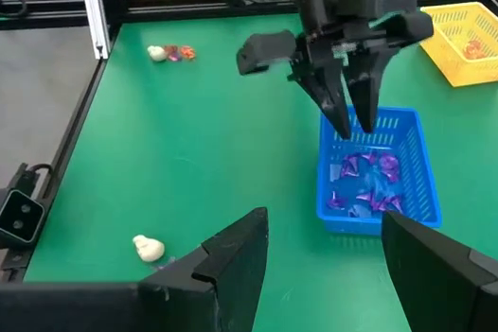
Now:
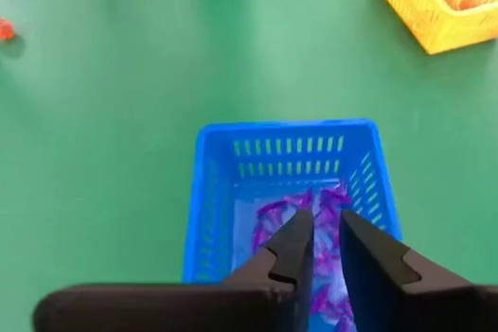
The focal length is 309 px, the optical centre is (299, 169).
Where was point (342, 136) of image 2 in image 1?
[397, 118]
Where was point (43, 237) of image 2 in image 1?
[221, 161]
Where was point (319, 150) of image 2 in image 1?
[383, 127]
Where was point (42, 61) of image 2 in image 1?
[211, 72]
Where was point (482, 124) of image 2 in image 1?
[486, 129]
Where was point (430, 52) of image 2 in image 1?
[454, 85]
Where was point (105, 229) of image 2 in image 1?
[255, 160]
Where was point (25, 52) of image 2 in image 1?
[201, 67]
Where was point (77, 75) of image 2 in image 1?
[232, 81]
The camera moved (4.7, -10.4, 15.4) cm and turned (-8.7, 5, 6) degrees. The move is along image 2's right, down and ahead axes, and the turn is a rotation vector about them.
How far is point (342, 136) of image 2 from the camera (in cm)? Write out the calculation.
In image 1: (397, 118)
Lens distortion: small
With the camera's turn undone = (397, 118) rotated by (8.7, -5, -6) degrees = (363, 61)
Disparity in y = 61 − 136 = -75 px
Pixels from centre = 61 − 169 = -108 px
Depth = (focal length × move down − pixels from centre × move ahead) / disparity = (309 × (-10.4) − (-108) × 15.4) / (-75) = (-3213.6 − (-1663.2)) / (-75) = -1550.4 / (-75) = 20.7 cm
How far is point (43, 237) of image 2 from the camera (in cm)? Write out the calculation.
In image 1: (221, 161)
Lens distortion: small
With the camera's turn undone = (221, 161) rotated by (8.7, -5, -6) degrees = (187, 123)
Disparity in x = 187 − 43 = 144 px
Pixels from centre = 187 − 299 = -112 px
Depth = (focal length × move right − pixels from centre × move ahead) / disparity = (309 × 4.7 − (-112) × 15.4) / 144 = (1452.3 − (-1724.8)) / 144 = 3177.1 / 144 = 22.1 cm
